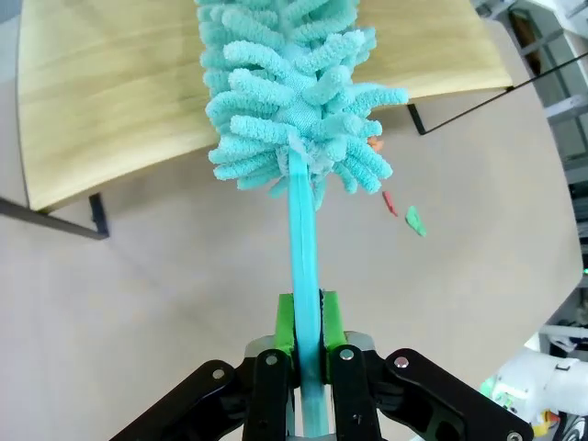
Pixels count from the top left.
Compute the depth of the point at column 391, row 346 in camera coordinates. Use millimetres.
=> Around 365 mm.
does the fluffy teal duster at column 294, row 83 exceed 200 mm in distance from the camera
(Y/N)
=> N
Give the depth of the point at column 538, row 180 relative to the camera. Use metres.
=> It's 0.489 m away.
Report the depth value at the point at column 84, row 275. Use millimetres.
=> The camera is 268 mm from the point at column 84, row 275.
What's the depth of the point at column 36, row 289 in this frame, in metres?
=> 0.248 m.
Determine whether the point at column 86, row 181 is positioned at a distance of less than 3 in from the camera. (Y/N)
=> N
